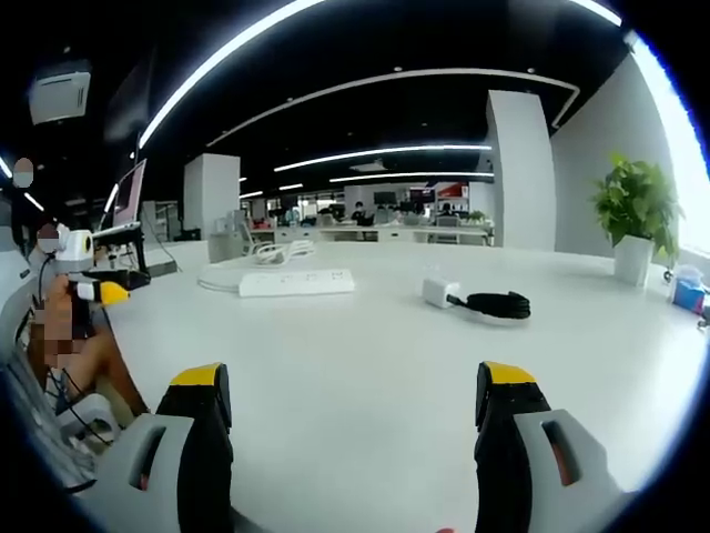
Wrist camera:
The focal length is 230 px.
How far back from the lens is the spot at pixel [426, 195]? 516.2cm
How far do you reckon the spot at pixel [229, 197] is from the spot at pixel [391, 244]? 467.2cm
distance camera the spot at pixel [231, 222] 382.6cm
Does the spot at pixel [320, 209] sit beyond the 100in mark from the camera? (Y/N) Y
